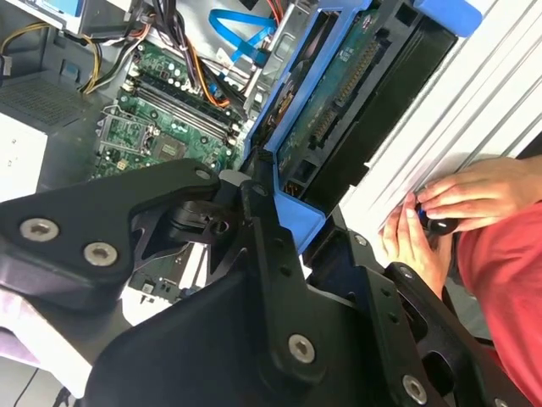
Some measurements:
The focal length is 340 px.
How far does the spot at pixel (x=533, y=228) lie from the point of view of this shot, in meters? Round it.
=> 0.61 m
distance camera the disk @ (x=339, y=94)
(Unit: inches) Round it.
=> 5 in
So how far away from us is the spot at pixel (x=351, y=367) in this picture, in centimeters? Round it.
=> 8 cm
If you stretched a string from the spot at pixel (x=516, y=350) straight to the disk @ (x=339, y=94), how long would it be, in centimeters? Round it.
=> 68 cm
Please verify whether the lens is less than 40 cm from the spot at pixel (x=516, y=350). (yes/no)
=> no
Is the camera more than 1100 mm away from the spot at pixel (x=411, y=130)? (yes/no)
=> no
